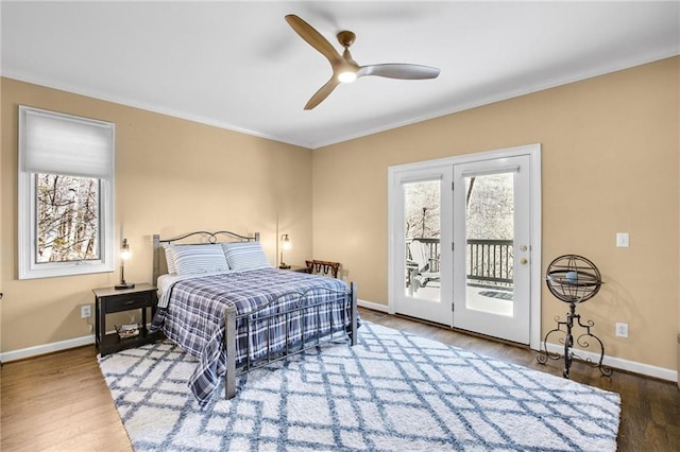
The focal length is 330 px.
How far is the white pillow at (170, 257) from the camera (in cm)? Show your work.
Endpoints: (167, 244), (172, 274)
True span ≈ 35.3 cm
Apparent span = √((172 − 167)² + (274 − 244)²) = 30 px
Distance from the camera = focal length × true span / apparent span = 330 × 35.3 / 30 = 388.3 cm
